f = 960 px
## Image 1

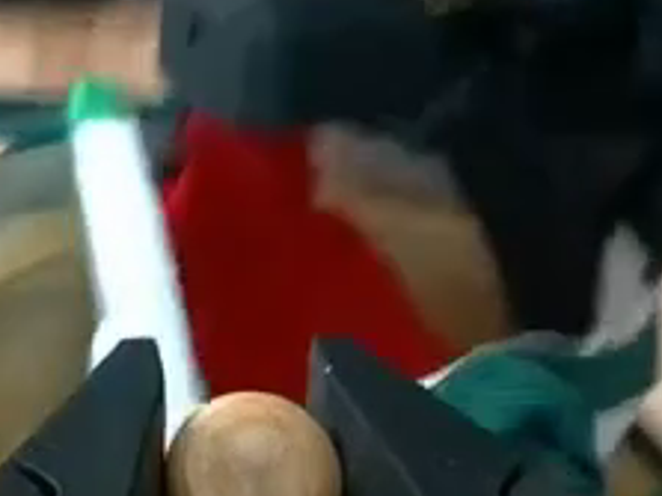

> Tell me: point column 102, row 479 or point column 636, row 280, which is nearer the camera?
Point column 102, row 479
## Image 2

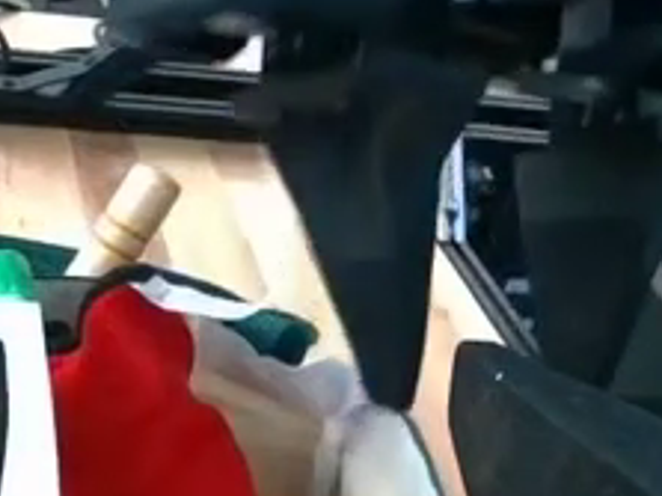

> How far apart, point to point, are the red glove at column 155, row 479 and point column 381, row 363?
68 mm
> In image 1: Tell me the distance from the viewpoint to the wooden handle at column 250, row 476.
87 mm
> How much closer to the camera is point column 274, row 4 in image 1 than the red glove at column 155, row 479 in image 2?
71 mm
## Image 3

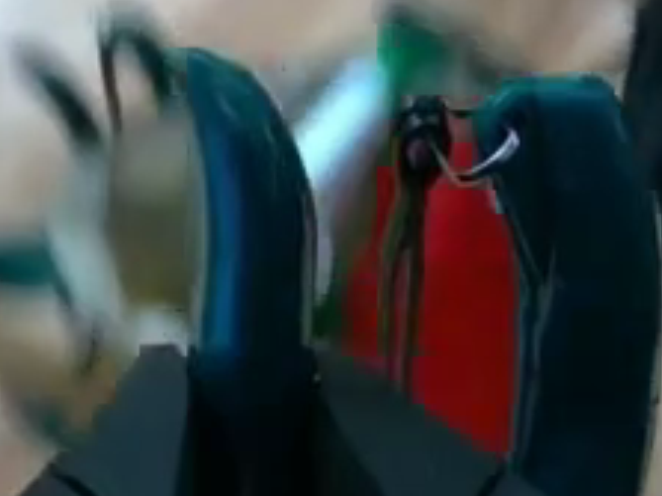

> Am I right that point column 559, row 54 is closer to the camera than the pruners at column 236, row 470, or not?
Nope
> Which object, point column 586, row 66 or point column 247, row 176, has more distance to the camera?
Point column 586, row 66
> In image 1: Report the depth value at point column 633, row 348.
220 mm
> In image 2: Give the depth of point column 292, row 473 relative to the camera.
285 mm
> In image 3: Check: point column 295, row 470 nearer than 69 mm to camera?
Nope
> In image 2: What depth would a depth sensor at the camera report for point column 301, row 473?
285 mm
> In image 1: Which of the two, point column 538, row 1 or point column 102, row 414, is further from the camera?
Point column 538, row 1
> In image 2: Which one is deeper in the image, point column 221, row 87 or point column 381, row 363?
Point column 221, row 87
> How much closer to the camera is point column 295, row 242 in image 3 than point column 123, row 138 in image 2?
557 mm
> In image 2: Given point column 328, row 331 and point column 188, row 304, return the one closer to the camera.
Point column 188, row 304
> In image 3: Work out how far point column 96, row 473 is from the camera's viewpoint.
71 mm
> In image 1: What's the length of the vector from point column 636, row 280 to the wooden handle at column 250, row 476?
165 mm
